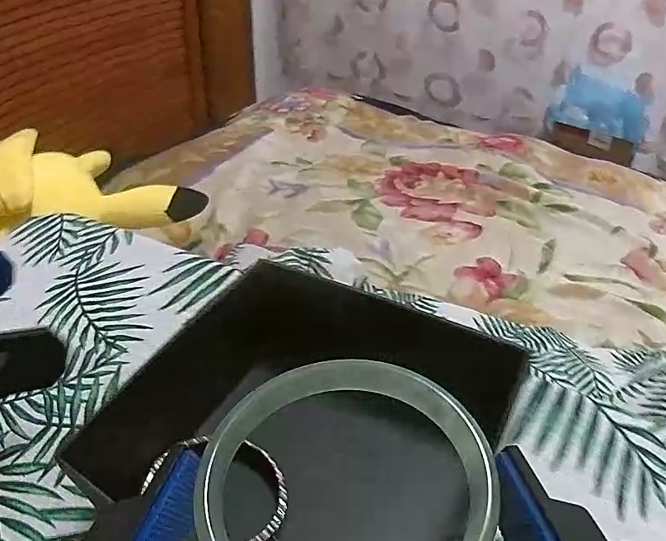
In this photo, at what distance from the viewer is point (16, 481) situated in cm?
19.7

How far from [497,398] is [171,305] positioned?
0.656 ft

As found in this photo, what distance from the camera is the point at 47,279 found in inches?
12.98

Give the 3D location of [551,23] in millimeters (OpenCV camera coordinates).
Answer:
(789, -936, 1600)

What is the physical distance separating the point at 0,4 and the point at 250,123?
0.700 metres

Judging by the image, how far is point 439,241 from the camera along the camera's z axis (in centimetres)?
87.6

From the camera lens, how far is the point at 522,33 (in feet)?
5.474

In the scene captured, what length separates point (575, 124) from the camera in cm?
162.0

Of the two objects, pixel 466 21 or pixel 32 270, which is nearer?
pixel 32 270

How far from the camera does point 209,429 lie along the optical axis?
219mm

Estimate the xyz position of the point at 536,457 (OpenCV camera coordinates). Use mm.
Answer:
(92, 83, 205)

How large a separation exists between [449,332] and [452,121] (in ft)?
6.438

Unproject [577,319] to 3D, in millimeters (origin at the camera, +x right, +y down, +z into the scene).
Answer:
(368, 67, 702)

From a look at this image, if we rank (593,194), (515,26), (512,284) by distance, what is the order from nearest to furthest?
(512,284)
(593,194)
(515,26)

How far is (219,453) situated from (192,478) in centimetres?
1.2

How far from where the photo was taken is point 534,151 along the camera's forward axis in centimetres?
118.8

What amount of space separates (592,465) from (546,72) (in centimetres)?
186.3

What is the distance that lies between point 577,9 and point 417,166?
107.1 cm

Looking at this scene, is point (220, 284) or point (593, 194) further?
point (593, 194)

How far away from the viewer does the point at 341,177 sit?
109.1 centimetres

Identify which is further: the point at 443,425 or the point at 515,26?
the point at 515,26

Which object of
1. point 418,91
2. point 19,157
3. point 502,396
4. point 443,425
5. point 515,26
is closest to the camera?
point 443,425

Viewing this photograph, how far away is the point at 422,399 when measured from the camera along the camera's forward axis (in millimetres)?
125
